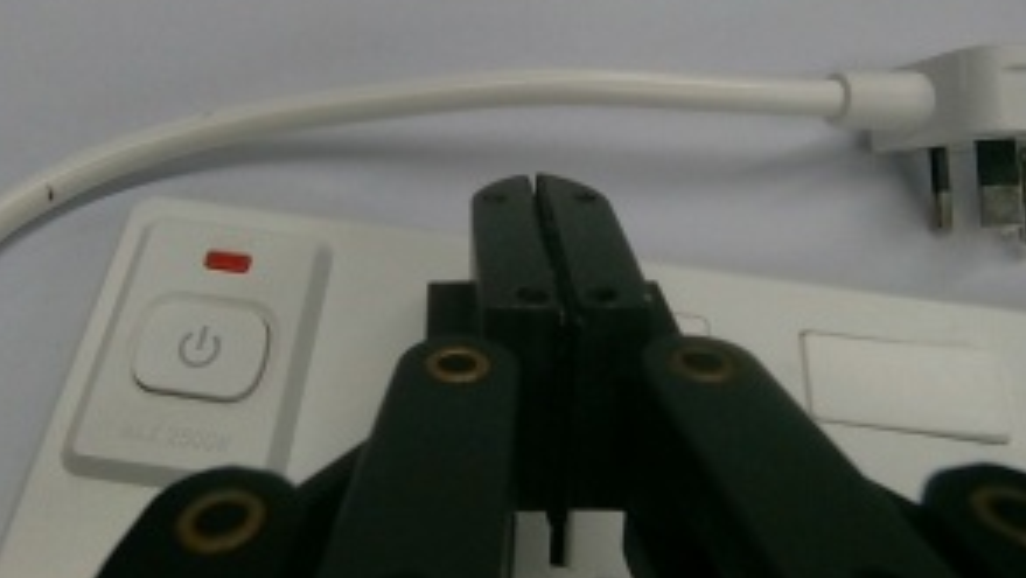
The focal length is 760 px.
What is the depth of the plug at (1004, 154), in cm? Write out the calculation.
Real size ~ 3.4 cm
Edge pixels: (1004, 47), (1004, 225)
Size in the image = 225 - 47 = 178 px
Depth = focal length * real size / size in the image = 760 * 3.4 / 178 = 14.5 cm
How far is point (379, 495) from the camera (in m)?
0.055
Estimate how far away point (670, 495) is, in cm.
6.5
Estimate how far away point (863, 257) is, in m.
0.153
